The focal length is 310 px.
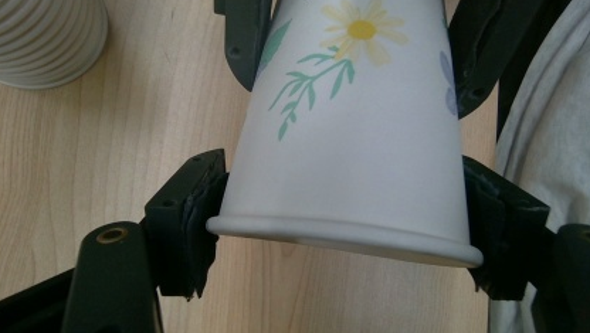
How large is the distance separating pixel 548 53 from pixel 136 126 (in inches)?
10.29

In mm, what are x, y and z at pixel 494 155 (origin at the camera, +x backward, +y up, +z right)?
(-193, 7, 126)

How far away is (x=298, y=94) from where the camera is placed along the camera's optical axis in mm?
62

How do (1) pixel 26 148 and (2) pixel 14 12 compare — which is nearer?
(2) pixel 14 12

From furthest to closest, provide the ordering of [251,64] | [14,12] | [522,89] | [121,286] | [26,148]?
[522,89] > [26,148] > [14,12] > [251,64] > [121,286]

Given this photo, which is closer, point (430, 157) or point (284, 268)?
point (430, 157)

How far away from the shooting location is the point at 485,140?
0.634 ft

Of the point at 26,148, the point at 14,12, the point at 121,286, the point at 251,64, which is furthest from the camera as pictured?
the point at 26,148

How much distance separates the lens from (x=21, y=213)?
0.156m

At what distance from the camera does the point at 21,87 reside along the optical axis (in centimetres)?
15.8

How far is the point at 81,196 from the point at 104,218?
0.017m

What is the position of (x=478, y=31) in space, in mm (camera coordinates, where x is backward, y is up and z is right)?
(-76, 34, 46)

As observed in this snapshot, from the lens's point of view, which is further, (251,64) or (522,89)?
(522,89)

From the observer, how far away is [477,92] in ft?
0.289

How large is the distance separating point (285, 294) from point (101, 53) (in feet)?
0.546

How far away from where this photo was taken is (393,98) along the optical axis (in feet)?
0.197

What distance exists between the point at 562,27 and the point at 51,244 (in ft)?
1.087

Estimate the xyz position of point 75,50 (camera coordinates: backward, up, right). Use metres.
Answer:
(-0.149, 0.057, -0.106)

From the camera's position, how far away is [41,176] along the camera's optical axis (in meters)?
0.159

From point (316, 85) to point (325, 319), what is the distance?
0.149 metres

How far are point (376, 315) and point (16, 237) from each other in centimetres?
19.4

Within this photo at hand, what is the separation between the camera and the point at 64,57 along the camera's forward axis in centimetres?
14.6

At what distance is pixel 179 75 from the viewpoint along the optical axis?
0.173 m
